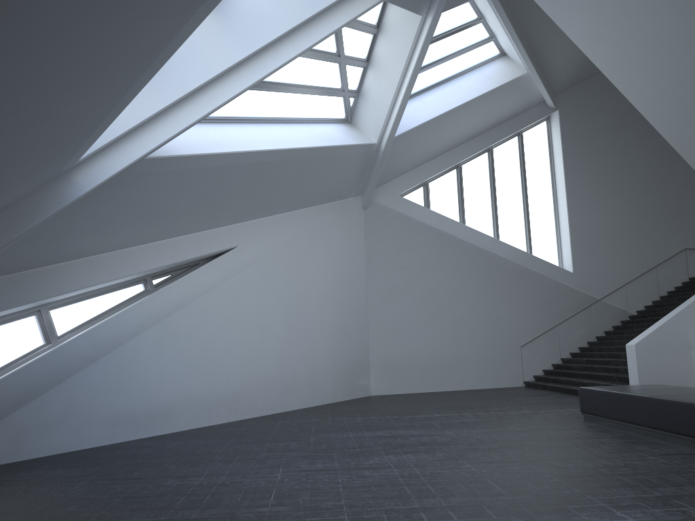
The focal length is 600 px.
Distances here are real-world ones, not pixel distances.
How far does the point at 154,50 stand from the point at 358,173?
492 inches

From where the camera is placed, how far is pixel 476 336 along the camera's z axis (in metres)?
19.0

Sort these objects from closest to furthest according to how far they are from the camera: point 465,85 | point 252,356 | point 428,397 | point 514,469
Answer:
1. point 514,469
2. point 252,356
3. point 428,397
4. point 465,85

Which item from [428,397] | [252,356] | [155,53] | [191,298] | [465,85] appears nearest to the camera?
[155,53]

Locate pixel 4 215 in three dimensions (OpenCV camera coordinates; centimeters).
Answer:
(-448, -59, 786)

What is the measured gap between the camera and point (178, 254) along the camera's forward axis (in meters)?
11.6

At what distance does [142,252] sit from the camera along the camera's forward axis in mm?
10883

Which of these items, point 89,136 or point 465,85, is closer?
point 89,136

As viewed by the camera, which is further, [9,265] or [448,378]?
[448,378]

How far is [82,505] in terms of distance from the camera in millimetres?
5629

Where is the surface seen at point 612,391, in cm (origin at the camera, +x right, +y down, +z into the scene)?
(417, 206, 948)

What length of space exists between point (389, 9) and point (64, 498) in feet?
40.5

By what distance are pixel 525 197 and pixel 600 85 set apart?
5.46 m

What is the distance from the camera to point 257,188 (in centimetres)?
1296

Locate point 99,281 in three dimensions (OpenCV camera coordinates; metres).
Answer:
(-4.11, 0.34, 9.97)

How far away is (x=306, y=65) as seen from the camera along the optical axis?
43.9 ft

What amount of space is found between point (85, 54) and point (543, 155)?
20.3m

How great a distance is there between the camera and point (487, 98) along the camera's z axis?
18632 millimetres

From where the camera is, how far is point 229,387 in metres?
12.2

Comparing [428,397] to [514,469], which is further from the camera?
[428,397]

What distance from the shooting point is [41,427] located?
8.53 m

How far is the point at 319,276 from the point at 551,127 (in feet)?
37.6

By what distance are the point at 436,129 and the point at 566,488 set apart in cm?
1398
